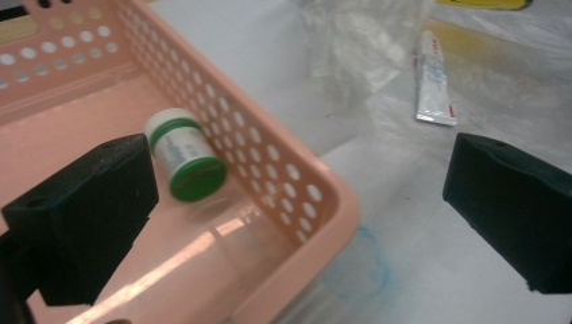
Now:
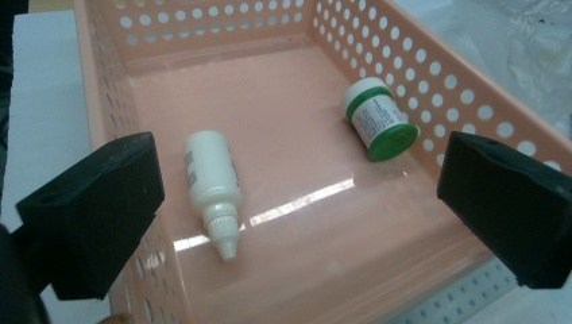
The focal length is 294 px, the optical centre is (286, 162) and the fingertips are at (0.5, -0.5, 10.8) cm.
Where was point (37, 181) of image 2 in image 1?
out of view
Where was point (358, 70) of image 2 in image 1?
[175, 97]
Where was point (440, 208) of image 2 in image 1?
[268, 237]
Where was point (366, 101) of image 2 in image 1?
[161, 140]
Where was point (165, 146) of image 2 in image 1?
out of view
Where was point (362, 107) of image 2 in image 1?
[158, 145]
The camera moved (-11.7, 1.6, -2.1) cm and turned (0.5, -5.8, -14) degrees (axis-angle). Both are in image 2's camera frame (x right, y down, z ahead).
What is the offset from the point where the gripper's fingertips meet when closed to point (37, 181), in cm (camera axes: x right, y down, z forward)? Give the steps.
Match in image 1: out of view, so can't triangulate
Depth by eye ≈ 19.2 cm
Right of the camera ≈ -16.5 cm
Down from the camera ≈ 1.3 cm
From the fingertips = (right, down, depth) − fingertips = (-16.5, 1.3, 19.2) − (0.5, -0.5, 10.8) = (-17.0, 1.8, 8.4) cm
Would closing now pinch that exact spot? no
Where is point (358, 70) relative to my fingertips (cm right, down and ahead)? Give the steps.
Match in image 1: (175, 97)
Lens distortion: small
Without the rotation = (175, 97) rotated by (-0.5, 5.8, 14) degrees = (226, 81)
Parallax in x = 226 − 358 = -132 px
Pixels from centre = 226 − 286 = -60 px
Depth = (focal length × move right − pixels from centre × move ahead) / parallax = (294 × (-11.7) − (-60) × (-2.1)) / (-132) = (-3439.8 − 126) / (-132) = -3565.8 / (-132) = 27.0 cm
Right of the camera = (x − centre x) × depth / focal length = (358 − 286) × 27.0 / 294 = 6.6 cm
Down from the camera = (y − centre y) × depth / focal length = (70 − 162) × 27.0 / 294 = -8.4 cm
From the fingertips = (right, down, depth) − fingertips = (6.6, -8.4, 27.0) − (0.5, -0.5, 10.8) = (6.1, -7.9, 16.2) cm
Would closing now pinch that exact spot? no
